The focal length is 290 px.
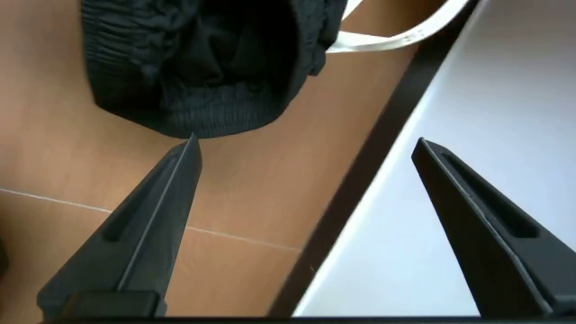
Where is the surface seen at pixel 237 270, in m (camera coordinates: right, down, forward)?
(-0.124, 0.271, 0.733)

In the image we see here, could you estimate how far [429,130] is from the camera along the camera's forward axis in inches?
25.40

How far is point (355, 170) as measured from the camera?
74.8 centimetres

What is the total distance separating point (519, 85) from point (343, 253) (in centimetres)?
50.5

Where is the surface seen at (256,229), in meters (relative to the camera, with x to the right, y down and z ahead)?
(-0.071, 0.161, 0.711)

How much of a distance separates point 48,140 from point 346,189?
0.625 m

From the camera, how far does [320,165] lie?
706 millimetres

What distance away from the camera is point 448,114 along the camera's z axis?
2.042 feet

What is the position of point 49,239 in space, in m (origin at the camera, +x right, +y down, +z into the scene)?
(-0.439, 0.142, 0.532)

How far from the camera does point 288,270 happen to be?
0.809 metres

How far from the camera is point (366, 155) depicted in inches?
29.04

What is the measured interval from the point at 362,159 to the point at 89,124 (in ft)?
1.932

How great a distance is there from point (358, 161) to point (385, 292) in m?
0.311

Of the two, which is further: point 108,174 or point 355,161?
point 355,161

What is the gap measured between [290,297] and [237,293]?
14.6 cm

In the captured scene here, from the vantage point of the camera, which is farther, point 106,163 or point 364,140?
point 364,140

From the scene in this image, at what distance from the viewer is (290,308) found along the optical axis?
781 mm

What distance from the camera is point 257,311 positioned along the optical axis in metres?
0.803

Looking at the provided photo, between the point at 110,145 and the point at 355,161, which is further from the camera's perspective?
the point at 355,161

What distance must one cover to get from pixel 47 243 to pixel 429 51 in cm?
90.0

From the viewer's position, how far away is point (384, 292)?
620 millimetres
